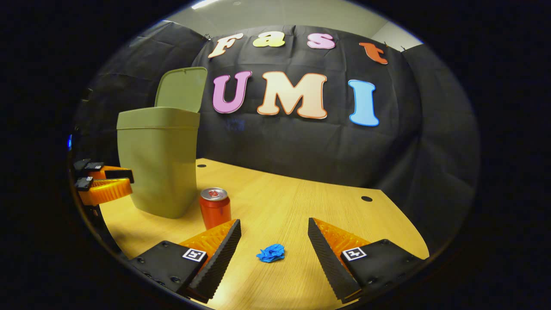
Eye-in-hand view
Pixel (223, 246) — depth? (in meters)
About 0.079 m.

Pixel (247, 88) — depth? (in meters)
About 0.684 m.

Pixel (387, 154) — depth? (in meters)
About 0.515 m.

